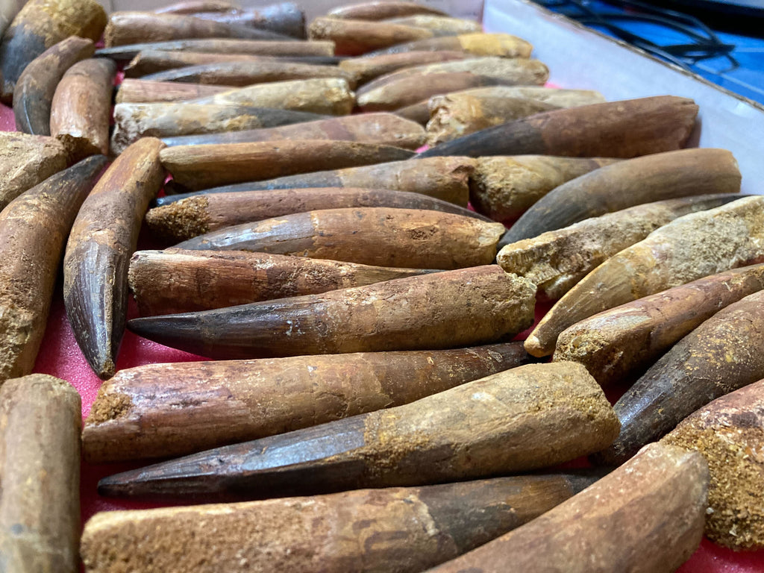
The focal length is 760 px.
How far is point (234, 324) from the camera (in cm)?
14.3
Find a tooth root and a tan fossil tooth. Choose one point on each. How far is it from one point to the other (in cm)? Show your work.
Tooth root: at (404, 442), depth ≈ 12.3 cm
Tan fossil tooth: at (265, 397), depth ≈ 12.8 cm
Offset in the image plane ≈ 2.4 cm
Depth offset = 12.8 - 12.3 = 0.5 cm
Straight-line distance = √(offset in the image plane² + depth offset²) = √(2.4² + 0.5²) = 2.5 cm
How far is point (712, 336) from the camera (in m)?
0.144
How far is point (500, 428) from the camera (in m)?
0.125
